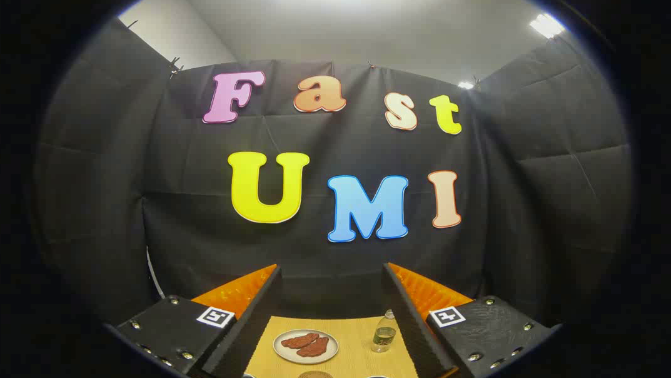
Need depth of the point at (386, 232) from the camera. (Unit: cm) Leave out the unit.
81.3
Would the table at (344, 328) be farther from the viewpoint than the bottle at (384, 332)?
Yep
Taking depth into account, what's the distance between the table at (344, 328) and the bottle at (384, 332), in cm? Leave out the unit.
23.1
Find the real distance, not the image one, between the point at (421, 233) and the point at (264, 77). (Unit: cm) Leave out the unit.
110.0
Estimate the camera's range to the point at (264, 77). (Unit: cm) Leave out the unit.
78.4
Which is closest to the camera between the point at (421, 233) and the point at (191, 146)?
point at (191, 146)
